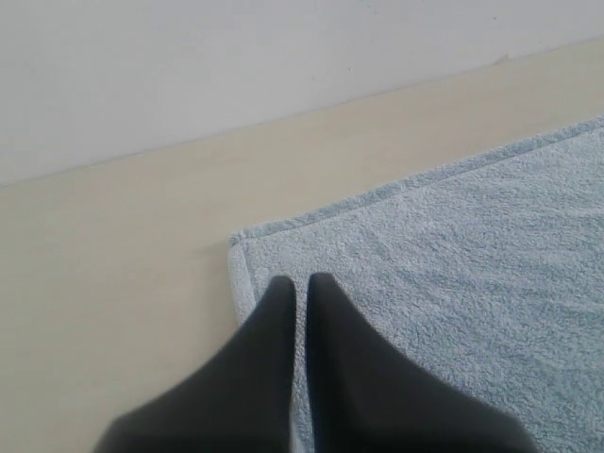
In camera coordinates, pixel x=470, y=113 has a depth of 0.573 m.
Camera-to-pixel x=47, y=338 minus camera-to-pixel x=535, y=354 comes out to 0.111 m.
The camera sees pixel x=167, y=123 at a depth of 0.663 m.
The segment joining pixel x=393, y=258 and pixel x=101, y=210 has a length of 0.367 m.
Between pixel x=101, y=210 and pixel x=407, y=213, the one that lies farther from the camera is pixel x=101, y=210.
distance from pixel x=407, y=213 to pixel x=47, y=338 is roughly 0.336 m
